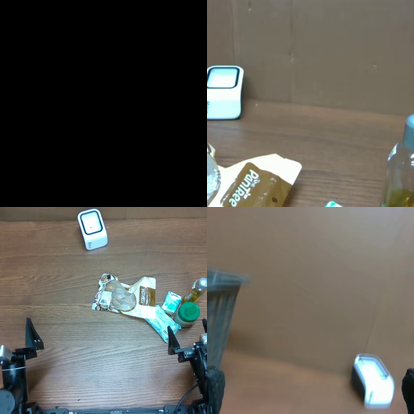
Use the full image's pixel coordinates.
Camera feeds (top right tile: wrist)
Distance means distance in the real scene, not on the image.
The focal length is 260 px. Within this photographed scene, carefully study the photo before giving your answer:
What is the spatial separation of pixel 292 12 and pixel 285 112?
0.740ft

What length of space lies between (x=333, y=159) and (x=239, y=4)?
415mm

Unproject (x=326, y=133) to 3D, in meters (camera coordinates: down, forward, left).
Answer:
(0.062, 0.517, -0.033)

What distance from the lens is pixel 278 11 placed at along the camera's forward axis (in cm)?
58.1

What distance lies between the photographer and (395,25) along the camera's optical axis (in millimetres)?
546

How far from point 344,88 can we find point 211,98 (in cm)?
30.4

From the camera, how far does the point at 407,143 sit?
0.735ft

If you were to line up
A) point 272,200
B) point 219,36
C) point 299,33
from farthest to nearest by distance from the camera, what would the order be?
point 219,36 > point 299,33 > point 272,200

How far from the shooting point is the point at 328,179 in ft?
1.258

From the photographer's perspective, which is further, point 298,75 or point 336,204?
point 298,75

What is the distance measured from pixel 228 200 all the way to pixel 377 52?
442mm

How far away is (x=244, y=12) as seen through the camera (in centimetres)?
59.6

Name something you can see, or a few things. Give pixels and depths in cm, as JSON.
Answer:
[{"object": "bottle", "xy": [412, 172], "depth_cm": 22.3}]

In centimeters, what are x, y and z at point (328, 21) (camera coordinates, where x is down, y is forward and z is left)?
(-17.9, 56.9, -3.9)

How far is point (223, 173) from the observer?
29.7cm

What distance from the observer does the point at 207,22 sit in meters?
0.624

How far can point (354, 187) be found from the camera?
371 mm

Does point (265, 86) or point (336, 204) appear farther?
point (265, 86)
